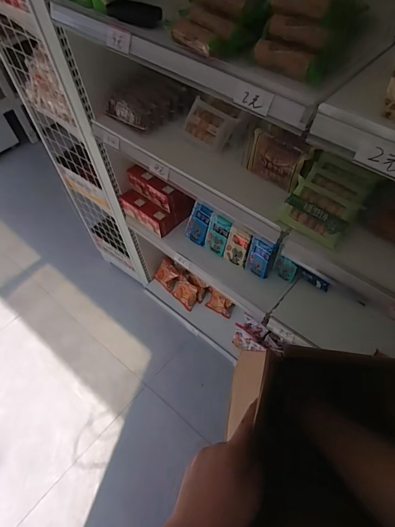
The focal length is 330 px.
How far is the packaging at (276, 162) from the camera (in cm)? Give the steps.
Edge pixels: (252, 139), (309, 170)
Real size ≈ 15.9 cm
Size in pixels = √((309 - 252)² + (170 - 139)²) = 65 px
Distance = focal length · real size / size in pixels = 330 · 15.9 / 65 = 80.7 cm
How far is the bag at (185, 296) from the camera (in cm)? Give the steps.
Edge pixels: (174, 285), (196, 303)
Real size ≈ 14.4 cm
Size in pixels = √((196 - 174)² + (303 - 285)²) = 28 px
Distance = focal length · real size / size in pixels = 330 · 14.4 / 28 = 169.7 cm
